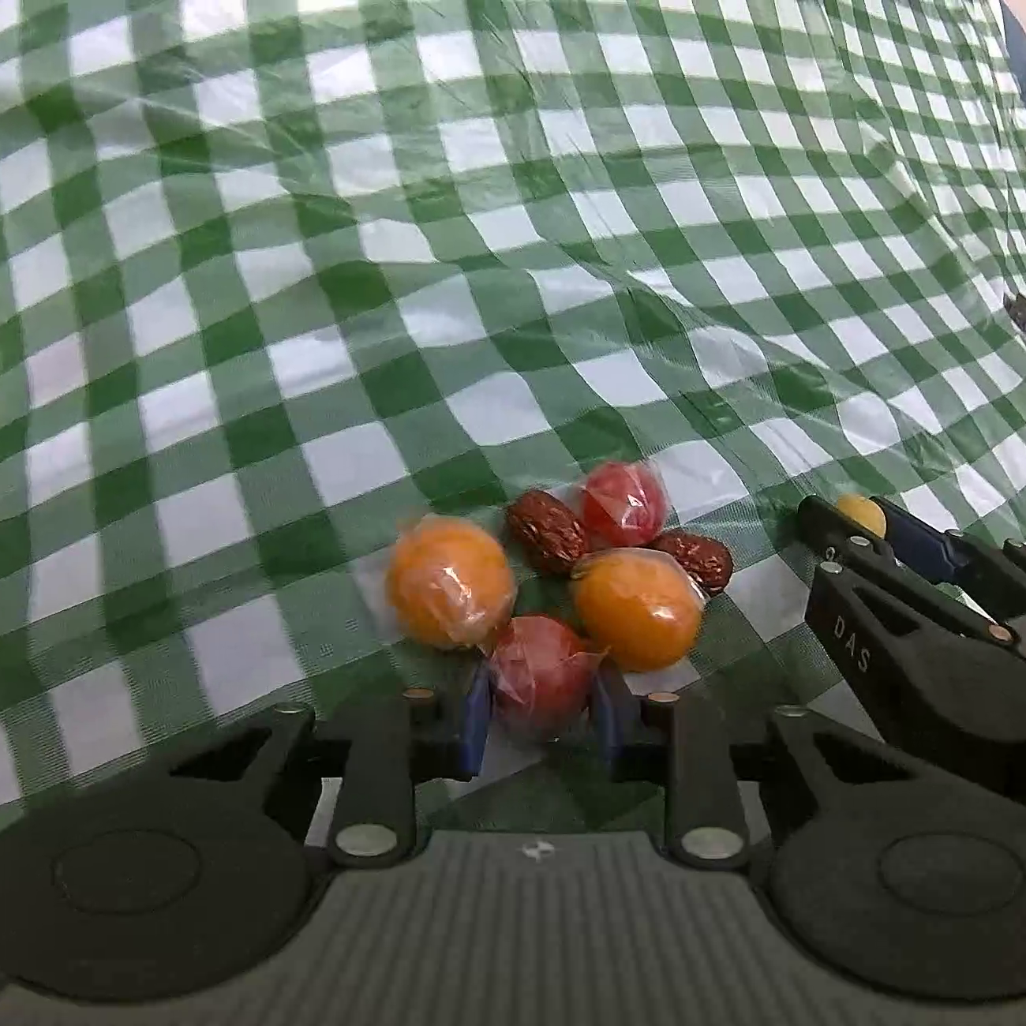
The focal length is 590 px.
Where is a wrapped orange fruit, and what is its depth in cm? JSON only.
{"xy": [451, 581], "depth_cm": 16.2}
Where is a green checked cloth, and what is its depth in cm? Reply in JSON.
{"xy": [482, 277], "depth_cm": 26.1}
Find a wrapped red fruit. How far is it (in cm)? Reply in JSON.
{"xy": [541, 679], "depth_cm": 14.1}
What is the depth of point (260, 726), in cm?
8.3
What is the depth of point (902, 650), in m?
0.122
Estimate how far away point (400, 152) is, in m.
0.259
